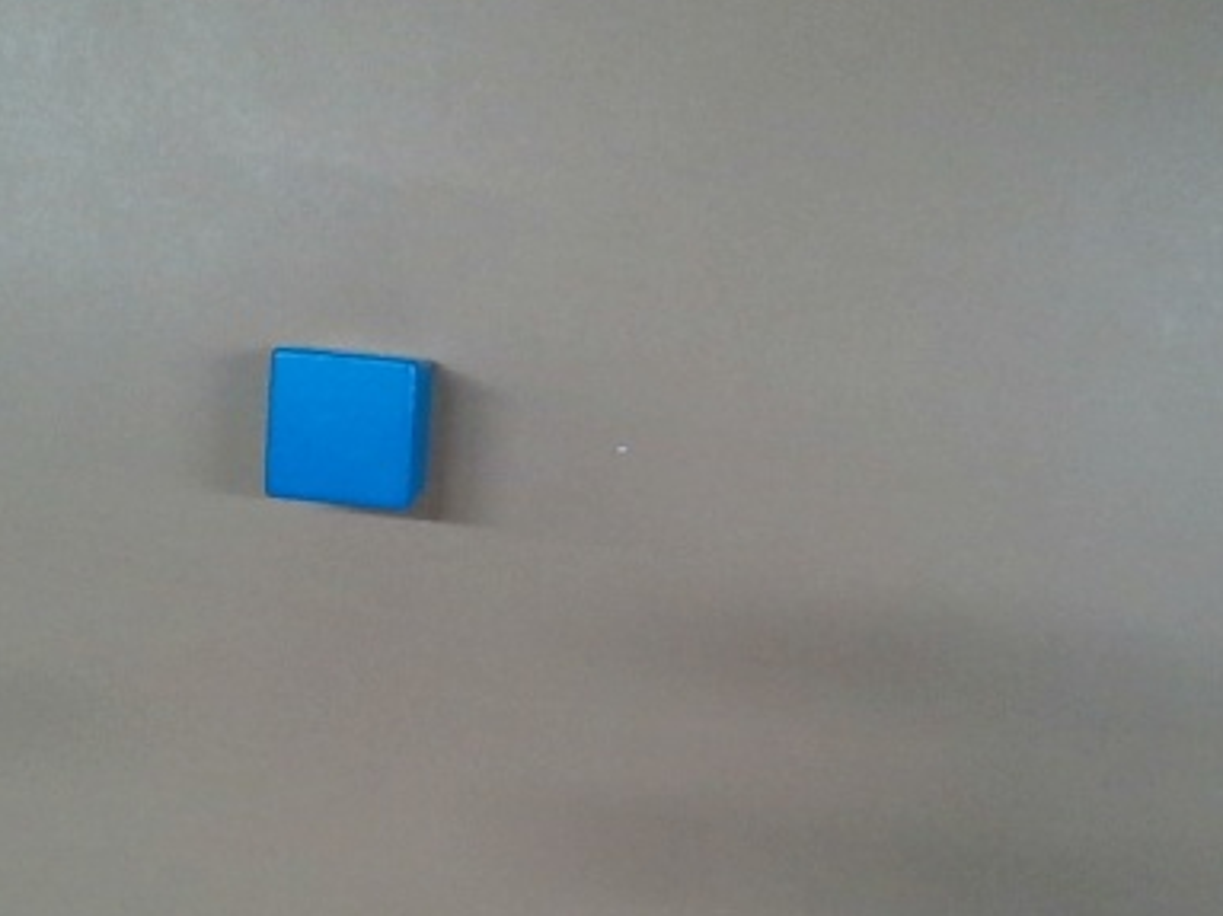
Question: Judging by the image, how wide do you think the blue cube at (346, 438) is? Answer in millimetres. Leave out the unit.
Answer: 52

